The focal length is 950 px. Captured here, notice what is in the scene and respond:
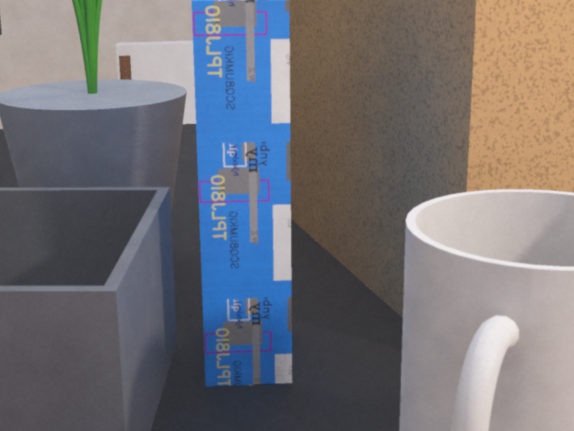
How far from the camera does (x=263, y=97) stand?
0.41 metres

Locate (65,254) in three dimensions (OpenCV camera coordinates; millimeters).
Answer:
(-111, 20, 476)

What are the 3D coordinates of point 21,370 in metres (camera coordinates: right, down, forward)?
(-0.096, 0.056, 0.343)

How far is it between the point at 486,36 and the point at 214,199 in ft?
0.46

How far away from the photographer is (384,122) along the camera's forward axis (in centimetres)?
52.4

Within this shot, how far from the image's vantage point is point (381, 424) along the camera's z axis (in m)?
0.41

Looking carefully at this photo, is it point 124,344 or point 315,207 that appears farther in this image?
point 315,207

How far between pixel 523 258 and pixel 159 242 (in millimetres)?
167

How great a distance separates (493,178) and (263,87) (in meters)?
0.12

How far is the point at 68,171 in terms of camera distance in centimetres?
56.5

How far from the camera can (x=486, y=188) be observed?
44.2cm

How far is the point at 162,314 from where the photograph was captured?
1.453ft

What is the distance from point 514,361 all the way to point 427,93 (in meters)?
0.21

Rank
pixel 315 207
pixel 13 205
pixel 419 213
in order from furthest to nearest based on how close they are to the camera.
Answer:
pixel 315 207
pixel 13 205
pixel 419 213

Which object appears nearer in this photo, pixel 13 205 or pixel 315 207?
pixel 13 205

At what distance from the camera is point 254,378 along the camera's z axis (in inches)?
17.56

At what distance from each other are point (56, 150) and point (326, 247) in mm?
190

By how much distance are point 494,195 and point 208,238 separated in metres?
0.13

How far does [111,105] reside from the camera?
56.1cm

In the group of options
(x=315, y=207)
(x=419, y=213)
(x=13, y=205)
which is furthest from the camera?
(x=315, y=207)

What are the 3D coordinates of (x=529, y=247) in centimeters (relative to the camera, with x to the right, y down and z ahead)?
(9.3, 1.2, 36.2)

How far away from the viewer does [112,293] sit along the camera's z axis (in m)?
0.33
